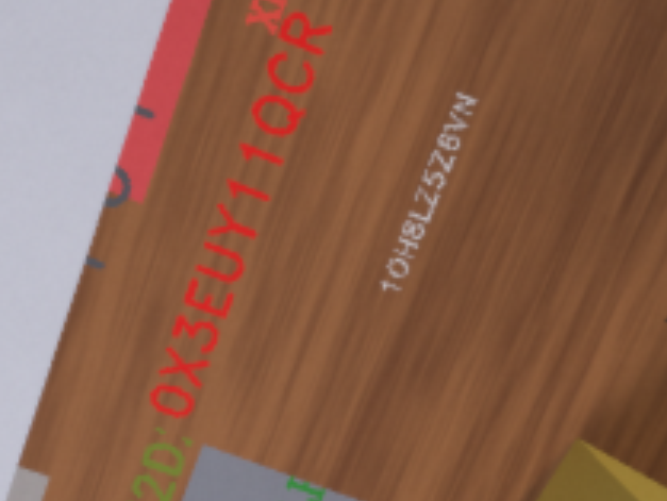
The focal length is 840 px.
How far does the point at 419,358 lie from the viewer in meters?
0.198

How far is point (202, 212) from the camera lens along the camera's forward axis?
0.195m

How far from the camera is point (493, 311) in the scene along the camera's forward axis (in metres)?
0.197

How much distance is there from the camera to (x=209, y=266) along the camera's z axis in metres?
0.196

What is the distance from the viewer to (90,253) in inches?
7.72

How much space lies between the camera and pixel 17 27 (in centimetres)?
19.4

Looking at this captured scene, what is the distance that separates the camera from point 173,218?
19.5 centimetres

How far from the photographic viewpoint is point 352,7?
0.631 ft
